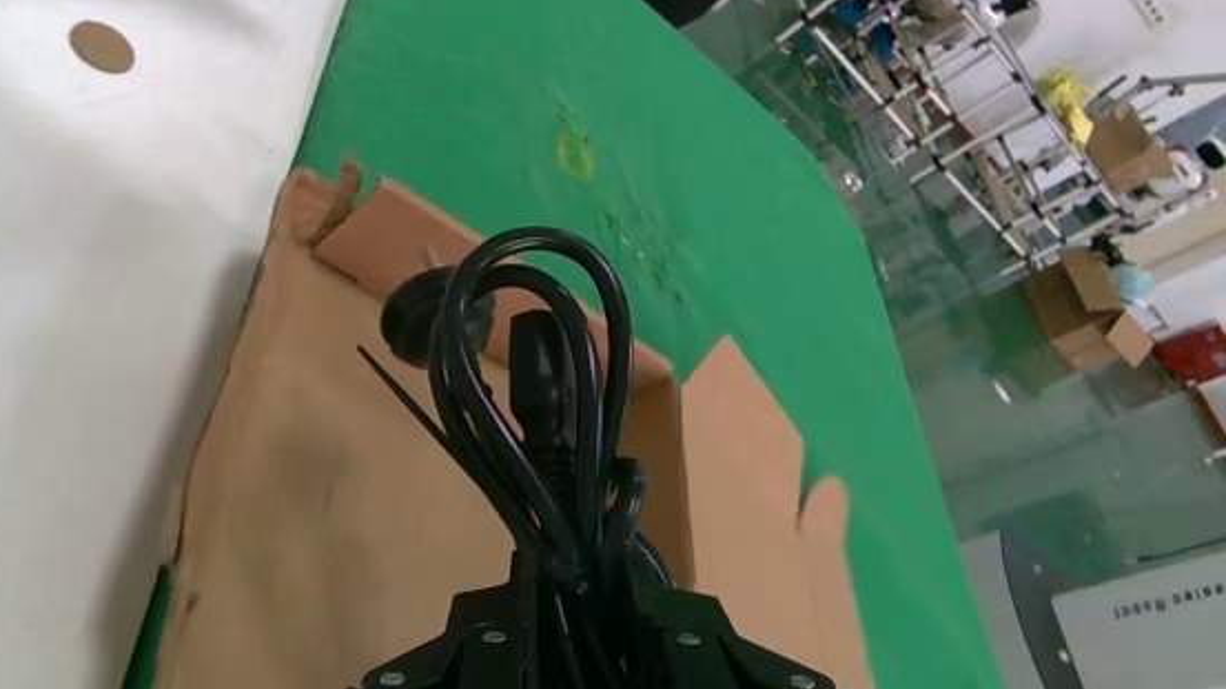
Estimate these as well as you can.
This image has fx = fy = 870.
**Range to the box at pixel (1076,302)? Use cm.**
about 470.5 cm

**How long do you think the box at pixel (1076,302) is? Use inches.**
about 23.0 in

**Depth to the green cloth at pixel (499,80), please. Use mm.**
about 554 mm

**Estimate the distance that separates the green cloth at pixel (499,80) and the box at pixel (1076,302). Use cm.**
about 515.8 cm

